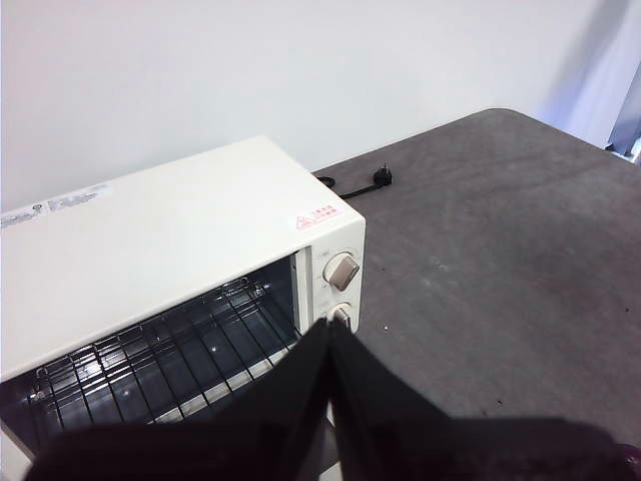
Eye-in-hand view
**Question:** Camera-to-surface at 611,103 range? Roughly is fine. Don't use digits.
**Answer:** One hundred forty-three centimetres.

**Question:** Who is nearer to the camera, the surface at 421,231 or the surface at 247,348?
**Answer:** The surface at 247,348.

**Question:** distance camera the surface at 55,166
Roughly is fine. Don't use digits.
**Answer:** Sixty-two centimetres.

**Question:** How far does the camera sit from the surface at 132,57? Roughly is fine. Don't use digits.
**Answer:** Sixty centimetres.

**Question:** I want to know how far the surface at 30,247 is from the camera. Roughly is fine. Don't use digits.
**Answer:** Forty centimetres.

